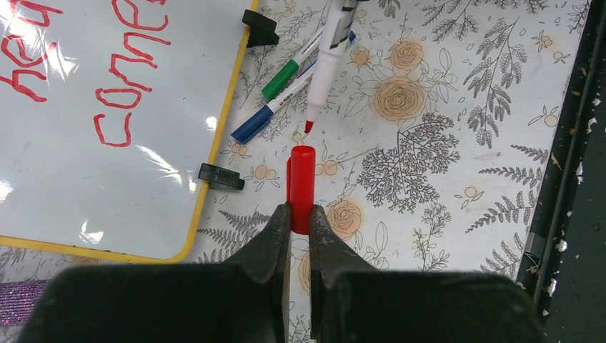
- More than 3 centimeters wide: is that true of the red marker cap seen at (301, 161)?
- nope
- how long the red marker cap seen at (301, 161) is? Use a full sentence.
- The actual length of the red marker cap seen at (301, 161) is close to 4.1 centimeters.
